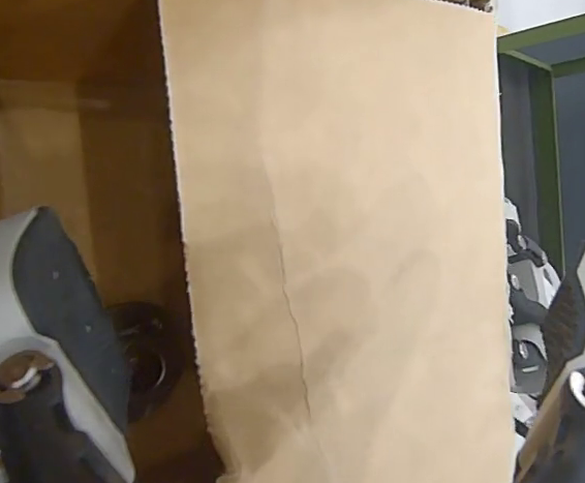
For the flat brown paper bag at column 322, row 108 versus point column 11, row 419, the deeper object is the flat brown paper bag at column 322, row 108.
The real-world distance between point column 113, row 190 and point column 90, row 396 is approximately 7 inches.
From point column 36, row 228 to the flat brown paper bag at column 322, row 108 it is 4 inches.
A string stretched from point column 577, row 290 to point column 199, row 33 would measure 5 inches.
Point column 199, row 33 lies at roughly 6 inches from the camera.
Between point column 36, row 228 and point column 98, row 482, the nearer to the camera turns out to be point column 98, row 482.
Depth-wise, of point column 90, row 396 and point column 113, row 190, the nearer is point column 90, row 396.
